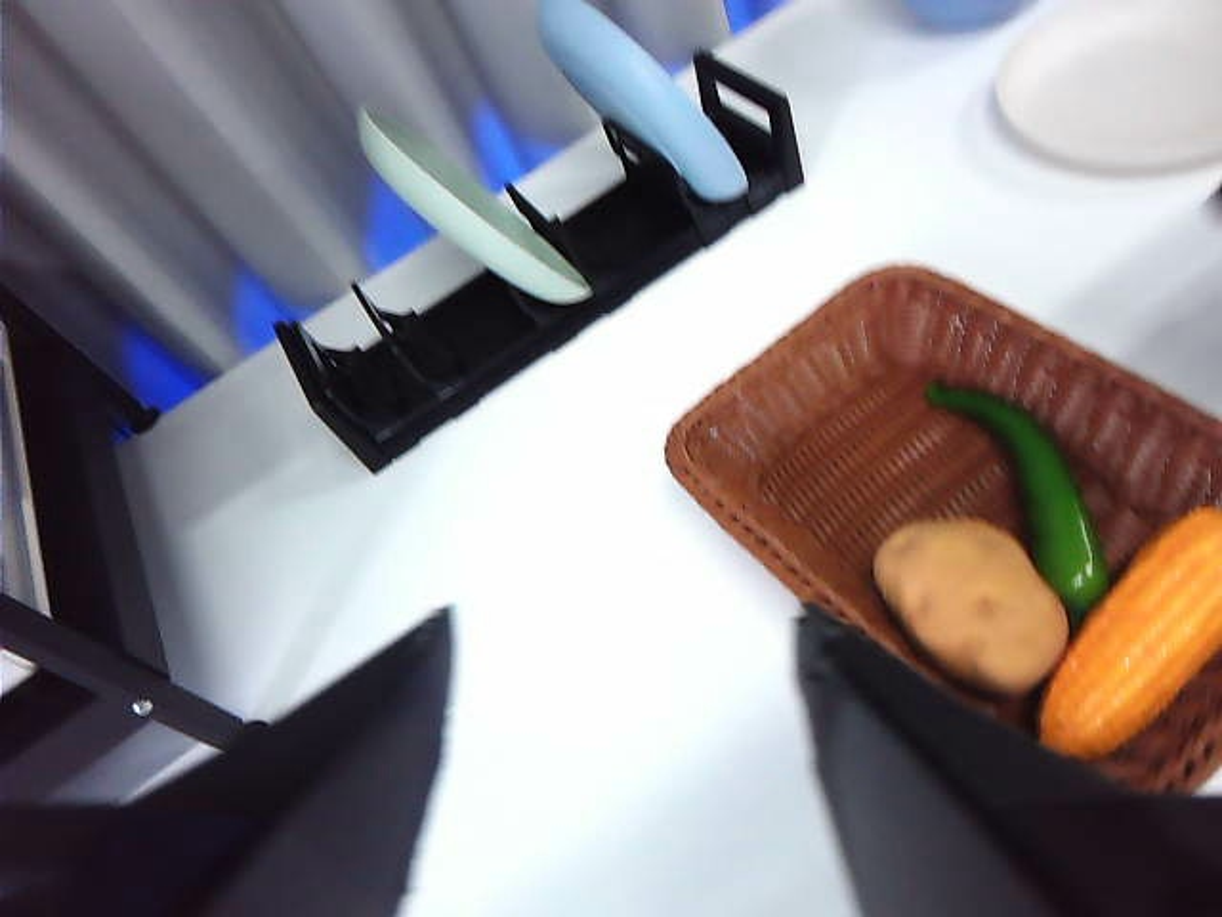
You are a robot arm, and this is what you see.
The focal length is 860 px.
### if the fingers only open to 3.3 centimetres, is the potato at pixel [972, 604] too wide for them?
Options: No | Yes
Yes

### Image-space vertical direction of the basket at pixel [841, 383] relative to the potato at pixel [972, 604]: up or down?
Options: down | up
up

